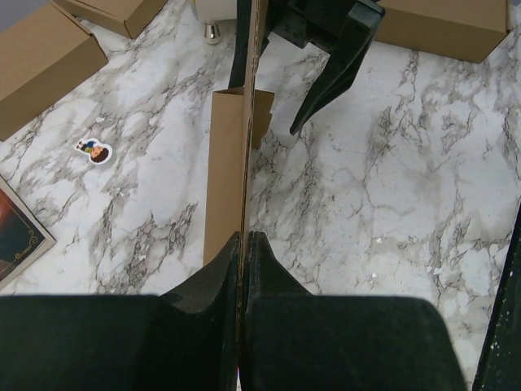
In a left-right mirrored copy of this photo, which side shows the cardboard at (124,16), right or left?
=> right
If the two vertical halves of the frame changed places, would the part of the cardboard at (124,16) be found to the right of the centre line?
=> yes
